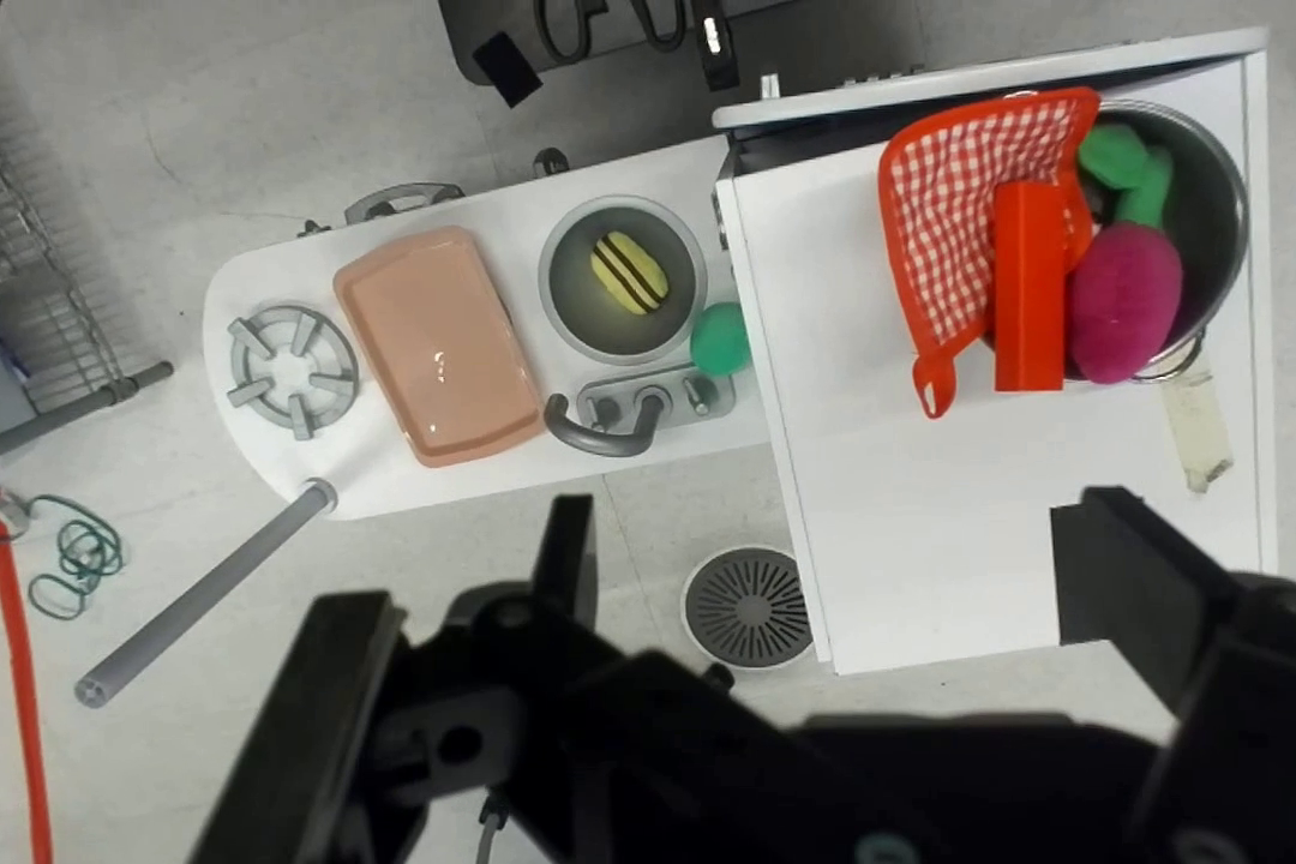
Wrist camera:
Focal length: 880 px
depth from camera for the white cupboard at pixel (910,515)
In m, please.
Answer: 0.498 m
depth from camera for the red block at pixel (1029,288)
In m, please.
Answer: 0.386 m
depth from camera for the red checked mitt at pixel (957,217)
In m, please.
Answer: 0.388 m
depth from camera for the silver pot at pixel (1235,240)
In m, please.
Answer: 0.377 m
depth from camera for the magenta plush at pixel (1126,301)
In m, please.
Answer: 0.374 m
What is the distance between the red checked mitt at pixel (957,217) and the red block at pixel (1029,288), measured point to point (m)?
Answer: 0.044 m
